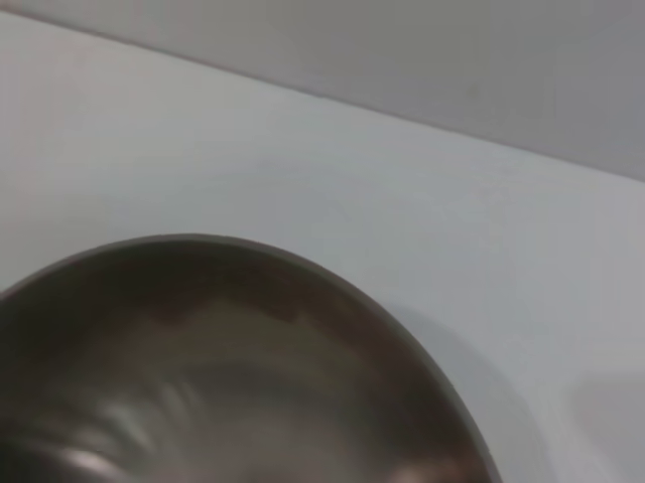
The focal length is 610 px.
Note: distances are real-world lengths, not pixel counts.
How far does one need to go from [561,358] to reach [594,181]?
10.6cm

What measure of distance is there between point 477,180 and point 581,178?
55 millimetres

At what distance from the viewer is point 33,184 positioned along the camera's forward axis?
0.335m

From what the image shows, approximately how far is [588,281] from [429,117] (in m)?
0.122

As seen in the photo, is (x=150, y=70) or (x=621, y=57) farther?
(x=150, y=70)

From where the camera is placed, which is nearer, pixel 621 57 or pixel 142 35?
pixel 621 57

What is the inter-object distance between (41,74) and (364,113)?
19.9 centimetres

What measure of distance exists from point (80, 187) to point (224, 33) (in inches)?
4.60

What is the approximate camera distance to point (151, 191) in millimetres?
332

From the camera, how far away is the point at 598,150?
321mm

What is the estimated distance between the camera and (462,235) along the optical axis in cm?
31.4

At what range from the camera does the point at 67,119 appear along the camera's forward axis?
35.9 centimetres

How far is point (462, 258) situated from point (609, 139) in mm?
97

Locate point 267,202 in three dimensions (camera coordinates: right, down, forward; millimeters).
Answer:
(-33, -22, 327)

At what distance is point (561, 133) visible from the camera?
321 millimetres

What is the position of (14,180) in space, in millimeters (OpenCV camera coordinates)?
(-172, -34, 337)

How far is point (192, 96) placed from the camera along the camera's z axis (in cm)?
36.6

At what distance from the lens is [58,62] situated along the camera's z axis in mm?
381

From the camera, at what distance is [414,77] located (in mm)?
324

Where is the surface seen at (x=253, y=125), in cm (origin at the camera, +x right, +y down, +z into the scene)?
(-4.4, -6.9, 35.5)
